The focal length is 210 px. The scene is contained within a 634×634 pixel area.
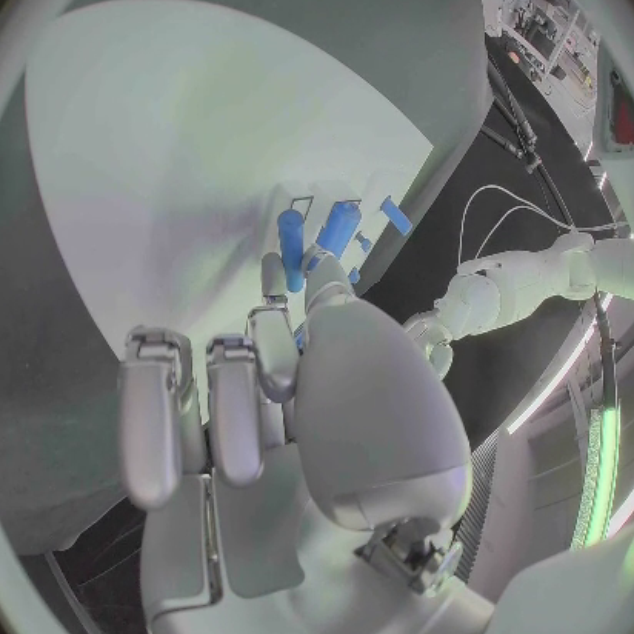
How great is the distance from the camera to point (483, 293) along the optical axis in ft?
0.944

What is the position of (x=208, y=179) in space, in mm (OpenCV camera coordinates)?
(-49, -49, 78)

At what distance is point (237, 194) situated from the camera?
3.75 inches

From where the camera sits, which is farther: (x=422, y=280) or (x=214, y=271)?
(x=422, y=280)

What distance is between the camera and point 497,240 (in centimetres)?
51.3

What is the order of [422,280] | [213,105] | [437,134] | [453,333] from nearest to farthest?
[213,105] < [437,134] < [453,333] < [422,280]

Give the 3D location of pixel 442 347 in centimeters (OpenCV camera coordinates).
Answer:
(23.3, 4.5, 34.2)

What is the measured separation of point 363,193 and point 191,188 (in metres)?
0.164

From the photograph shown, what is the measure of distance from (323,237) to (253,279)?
6.0 centimetres

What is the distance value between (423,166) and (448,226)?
43.5 cm

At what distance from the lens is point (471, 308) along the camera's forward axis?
0.991 ft

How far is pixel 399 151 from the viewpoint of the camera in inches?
7.28

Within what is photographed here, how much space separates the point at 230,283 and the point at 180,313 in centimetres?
3.8

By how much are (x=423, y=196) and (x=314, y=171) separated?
1.410ft

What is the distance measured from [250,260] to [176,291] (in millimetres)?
53

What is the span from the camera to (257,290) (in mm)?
171

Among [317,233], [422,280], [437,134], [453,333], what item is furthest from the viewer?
[422,280]

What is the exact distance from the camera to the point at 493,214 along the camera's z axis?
0.499 metres

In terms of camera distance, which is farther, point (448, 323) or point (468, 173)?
point (468, 173)

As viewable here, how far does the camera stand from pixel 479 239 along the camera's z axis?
0.553 m

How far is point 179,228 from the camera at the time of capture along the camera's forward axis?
3.20 inches

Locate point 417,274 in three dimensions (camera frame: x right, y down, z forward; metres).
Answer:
(0.385, -0.130, 0.731)

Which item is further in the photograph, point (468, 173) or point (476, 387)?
point (476, 387)
